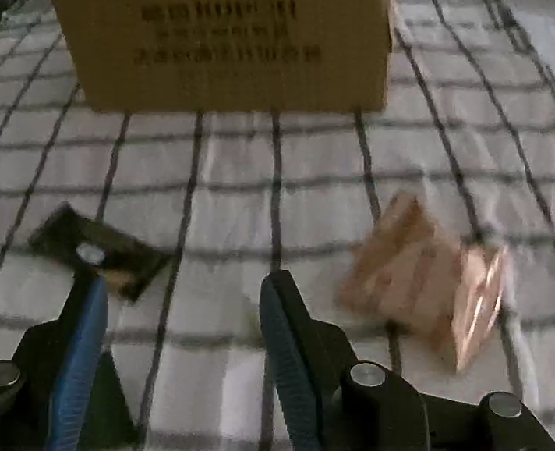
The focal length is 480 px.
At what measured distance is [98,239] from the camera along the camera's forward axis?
0.27 m

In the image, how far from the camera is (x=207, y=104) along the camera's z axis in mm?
343

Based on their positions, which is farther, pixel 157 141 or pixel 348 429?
pixel 157 141

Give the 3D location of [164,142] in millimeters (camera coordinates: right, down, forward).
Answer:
(-81, -59, 333)

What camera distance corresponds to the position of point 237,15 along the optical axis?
28.0 centimetres

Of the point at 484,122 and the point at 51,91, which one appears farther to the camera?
the point at 51,91

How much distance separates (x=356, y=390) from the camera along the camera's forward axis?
0.267 ft

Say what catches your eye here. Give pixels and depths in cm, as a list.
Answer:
- tan packet (426,280): 21.6 cm
- open cardboard box (224,7): 27.6 cm

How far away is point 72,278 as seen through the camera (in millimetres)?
260

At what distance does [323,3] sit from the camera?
26.9 centimetres

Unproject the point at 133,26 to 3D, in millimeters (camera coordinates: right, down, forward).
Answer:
(-94, -132, 291)

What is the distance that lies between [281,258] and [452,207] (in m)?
0.11

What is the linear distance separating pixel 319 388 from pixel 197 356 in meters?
0.16

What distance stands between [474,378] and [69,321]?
7.43 inches

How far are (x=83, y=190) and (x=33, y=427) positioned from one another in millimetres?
261

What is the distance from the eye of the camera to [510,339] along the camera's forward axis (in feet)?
0.71

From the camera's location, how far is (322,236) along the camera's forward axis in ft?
0.90
